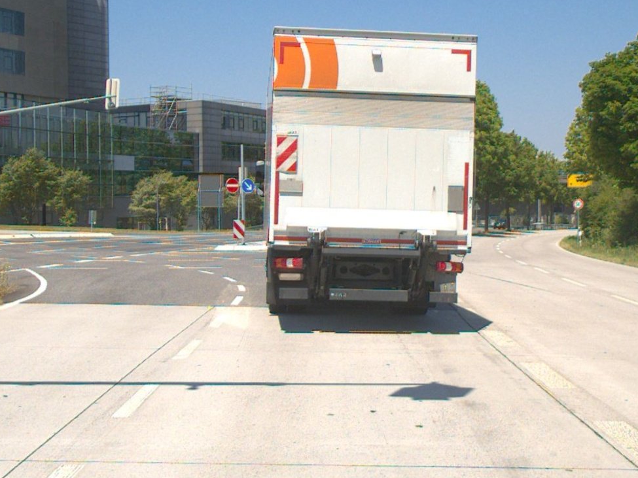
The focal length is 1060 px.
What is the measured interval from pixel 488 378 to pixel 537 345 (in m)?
2.69

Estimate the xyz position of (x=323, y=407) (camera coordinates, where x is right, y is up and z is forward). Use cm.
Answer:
(4, -126, 838)

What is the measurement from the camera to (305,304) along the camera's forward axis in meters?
15.0

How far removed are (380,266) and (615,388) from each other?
4392 mm

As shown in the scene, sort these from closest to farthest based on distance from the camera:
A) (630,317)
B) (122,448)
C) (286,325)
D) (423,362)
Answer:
(122,448)
(423,362)
(286,325)
(630,317)

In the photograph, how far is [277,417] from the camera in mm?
7859

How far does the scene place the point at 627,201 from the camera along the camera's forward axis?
61.8 m

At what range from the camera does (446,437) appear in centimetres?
722

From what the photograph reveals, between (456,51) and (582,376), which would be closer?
(582,376)

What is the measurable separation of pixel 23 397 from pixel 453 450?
3.69 m

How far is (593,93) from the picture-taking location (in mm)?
53360

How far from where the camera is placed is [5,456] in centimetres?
661

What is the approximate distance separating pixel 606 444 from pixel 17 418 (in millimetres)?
4145

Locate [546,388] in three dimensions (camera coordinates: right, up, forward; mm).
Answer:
(1972, -1242, 9185)

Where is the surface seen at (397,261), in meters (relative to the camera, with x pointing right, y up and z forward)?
(1.02, -0.28, 13.71)

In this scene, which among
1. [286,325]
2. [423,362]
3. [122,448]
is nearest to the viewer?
[122,448]

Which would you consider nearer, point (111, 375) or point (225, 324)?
point (111, 375)

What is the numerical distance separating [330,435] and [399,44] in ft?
21.4

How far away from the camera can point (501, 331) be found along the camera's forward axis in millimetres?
13711

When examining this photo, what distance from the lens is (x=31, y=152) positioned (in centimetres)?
7755

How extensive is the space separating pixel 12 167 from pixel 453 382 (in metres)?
72.4

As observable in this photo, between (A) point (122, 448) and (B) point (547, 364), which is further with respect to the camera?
(B) point (547, 364)

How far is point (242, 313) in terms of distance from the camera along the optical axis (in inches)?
610
